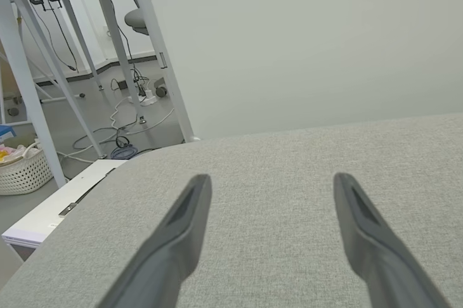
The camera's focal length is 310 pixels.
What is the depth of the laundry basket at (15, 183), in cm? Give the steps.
True span ≈ 12.8 cm
Opposite edges: (9, 163), (19, 194)
Span in the image = √((19 - 9)² + (194 - 163)²) = 33 px
Distance = focal length × true span / span in the image = 310 × 12.8 / 33 = 120.2 cm
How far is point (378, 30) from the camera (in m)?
0.576
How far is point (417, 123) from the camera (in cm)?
41.7
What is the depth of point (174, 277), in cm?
7.3
